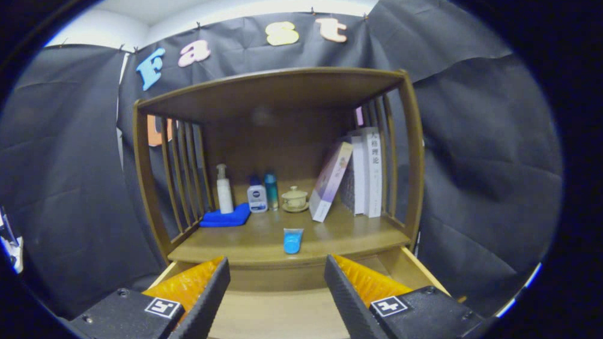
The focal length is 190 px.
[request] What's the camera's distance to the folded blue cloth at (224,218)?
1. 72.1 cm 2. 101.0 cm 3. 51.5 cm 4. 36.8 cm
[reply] 3
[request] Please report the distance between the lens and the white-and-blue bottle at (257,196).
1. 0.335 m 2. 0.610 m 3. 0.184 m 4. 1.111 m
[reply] 2
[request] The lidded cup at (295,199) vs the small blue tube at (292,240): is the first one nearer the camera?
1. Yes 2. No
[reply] 2
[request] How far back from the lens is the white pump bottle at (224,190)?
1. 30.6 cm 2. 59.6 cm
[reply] 2
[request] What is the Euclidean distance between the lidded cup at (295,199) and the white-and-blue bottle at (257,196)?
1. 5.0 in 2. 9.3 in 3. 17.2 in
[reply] 1
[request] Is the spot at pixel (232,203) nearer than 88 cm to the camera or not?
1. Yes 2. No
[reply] 1
